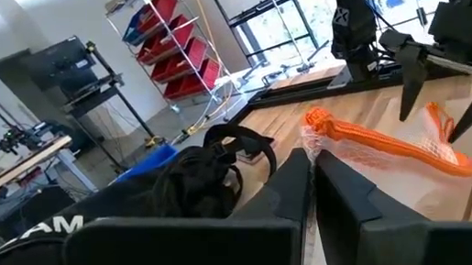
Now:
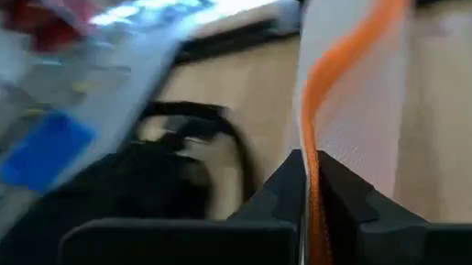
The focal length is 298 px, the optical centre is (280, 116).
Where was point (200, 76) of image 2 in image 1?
[265, 117]
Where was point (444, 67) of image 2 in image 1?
hidden
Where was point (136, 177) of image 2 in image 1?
[189, 166]
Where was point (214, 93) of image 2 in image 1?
[270, 129]
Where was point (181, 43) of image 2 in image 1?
[260, 92]
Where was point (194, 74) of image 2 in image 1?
[262, 115]
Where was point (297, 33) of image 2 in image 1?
[347, 89]
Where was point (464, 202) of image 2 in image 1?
hidden
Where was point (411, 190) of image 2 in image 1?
hidden
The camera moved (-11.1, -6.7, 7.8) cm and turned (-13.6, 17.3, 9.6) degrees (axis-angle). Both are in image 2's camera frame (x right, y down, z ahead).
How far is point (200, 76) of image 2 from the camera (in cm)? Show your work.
Same point in image 1: (265, 117)
Lens distortion: small
With the camera's turn undone = (265, 117) rotated by (13.6, -17.3, -9.6) degrees = (163, 53)
Shift in x = 163 - 200 = -37 px
Pixels from centre = 163 - 280 = -117 px
Depth = (focal length * move right - pixels from centre * move ahead) / shift = (298 * (-11.1) - (-117) * 7.8) / (-37) = (-3307.8 - (-912.6)) / (-37) = -2395.2 / (-37) = 64.7 cm
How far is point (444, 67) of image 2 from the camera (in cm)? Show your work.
Same point in image 1: hidden, so can't triangulate
Estimated depth ~ 40.1 cm
